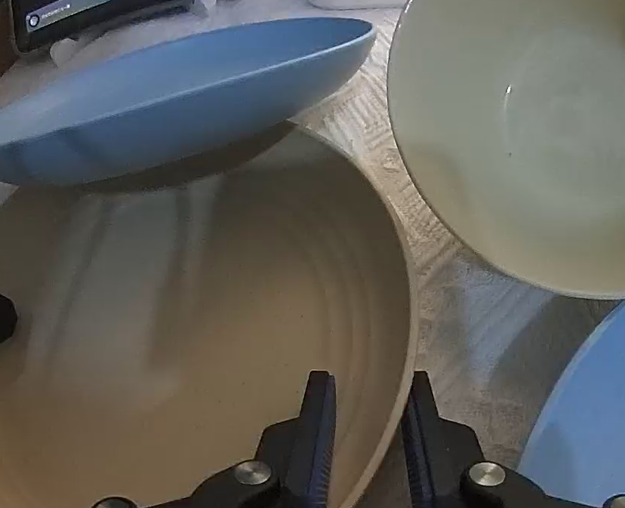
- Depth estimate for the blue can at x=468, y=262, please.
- I can't spot any blue can.
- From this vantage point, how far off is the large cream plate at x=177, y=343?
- 0.156 metres or so.
